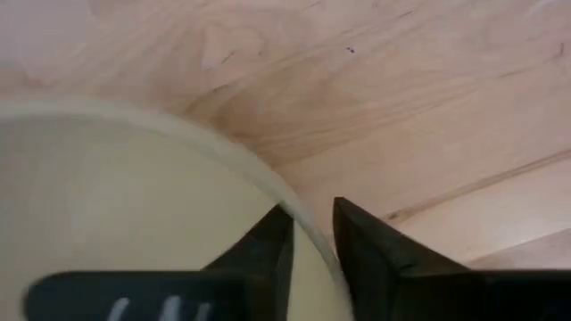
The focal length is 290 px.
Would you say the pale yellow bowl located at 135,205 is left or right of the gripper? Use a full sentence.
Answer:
With the gripper as reference, the pale yellow bowl located at 135,205 sits to the left.
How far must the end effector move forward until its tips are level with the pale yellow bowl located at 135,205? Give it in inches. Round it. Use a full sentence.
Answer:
The gripper's remaining advance to be level with the pale yellow bowl located at 135,205 is 1 in.
